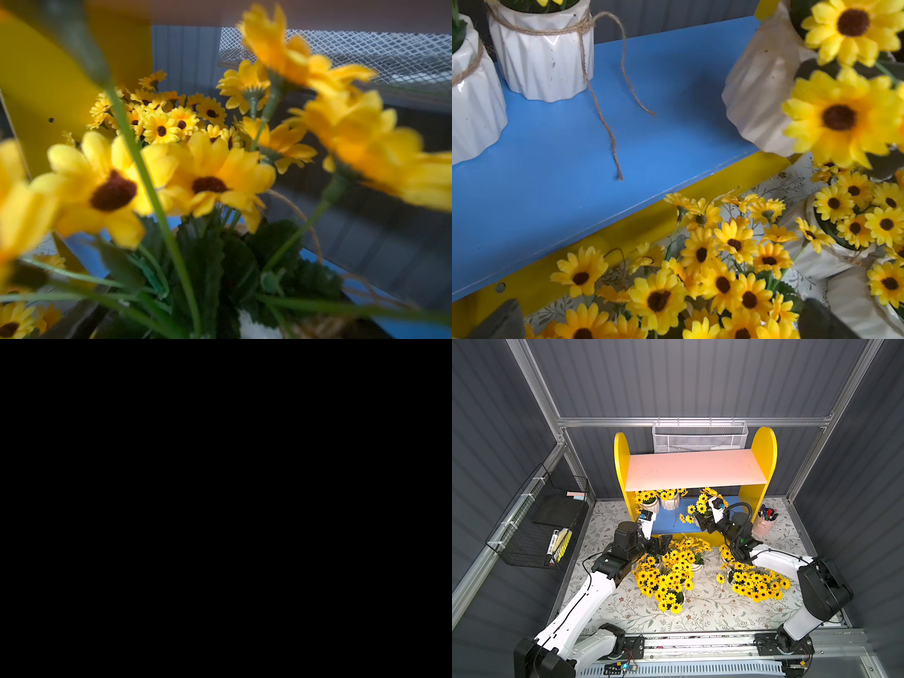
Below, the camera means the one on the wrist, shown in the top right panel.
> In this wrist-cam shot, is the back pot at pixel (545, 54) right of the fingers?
no
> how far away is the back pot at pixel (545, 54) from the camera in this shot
9.4 inches
